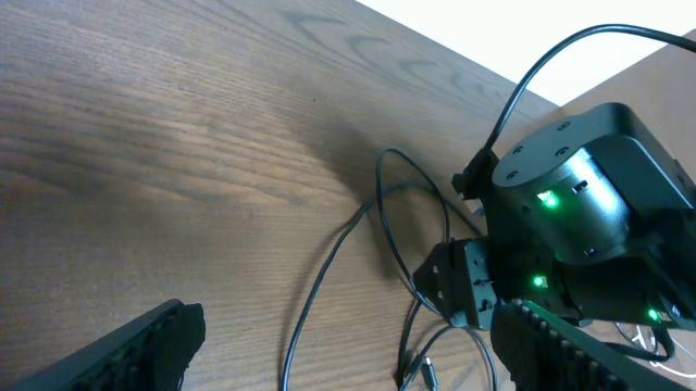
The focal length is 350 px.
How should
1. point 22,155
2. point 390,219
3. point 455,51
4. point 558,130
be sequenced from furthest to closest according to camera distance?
point 455,51, point 390,219, point 22,155, point 558,130

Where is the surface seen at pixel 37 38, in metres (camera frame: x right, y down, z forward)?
(-0.225, -0.113, 0.252)

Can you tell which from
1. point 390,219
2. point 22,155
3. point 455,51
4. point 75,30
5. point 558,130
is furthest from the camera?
point 455,51

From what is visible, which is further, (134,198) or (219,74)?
(219,74)

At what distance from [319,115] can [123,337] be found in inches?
13.66

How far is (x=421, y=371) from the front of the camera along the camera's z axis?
0.34 meters

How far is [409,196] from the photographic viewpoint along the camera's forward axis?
0.43 meters

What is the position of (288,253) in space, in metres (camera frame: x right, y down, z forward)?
(-0.053, 0.050, 0.305)

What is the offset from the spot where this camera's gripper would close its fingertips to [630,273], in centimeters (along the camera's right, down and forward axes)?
(14.8, 0.7, 8.9)

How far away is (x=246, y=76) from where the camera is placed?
1.162 feet

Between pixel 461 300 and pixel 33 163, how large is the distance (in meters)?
0.30

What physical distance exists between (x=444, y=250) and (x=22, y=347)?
0.873 ft

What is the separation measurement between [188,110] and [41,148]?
106 mm

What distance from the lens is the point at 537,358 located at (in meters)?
0.08

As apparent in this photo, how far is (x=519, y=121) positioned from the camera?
0.77 meters

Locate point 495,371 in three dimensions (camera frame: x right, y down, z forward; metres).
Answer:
(0.164, 0.200, 0.397)

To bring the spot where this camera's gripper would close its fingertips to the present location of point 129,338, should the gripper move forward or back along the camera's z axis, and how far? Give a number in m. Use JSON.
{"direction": "back", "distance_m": 0.025}

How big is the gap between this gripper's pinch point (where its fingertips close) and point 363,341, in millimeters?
241

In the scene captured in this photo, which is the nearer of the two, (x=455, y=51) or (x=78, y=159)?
(x=78, y=159)

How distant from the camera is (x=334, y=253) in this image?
333 millimetres

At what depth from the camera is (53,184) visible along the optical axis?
0.22m

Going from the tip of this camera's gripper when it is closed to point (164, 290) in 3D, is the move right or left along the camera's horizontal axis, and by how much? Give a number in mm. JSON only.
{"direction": "left", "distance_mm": 125}

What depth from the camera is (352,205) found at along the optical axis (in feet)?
1.22

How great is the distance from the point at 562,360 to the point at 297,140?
31.9cm

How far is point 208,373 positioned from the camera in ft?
0.77

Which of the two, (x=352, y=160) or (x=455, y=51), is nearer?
(x=352, y=160)

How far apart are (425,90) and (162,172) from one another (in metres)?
0.43
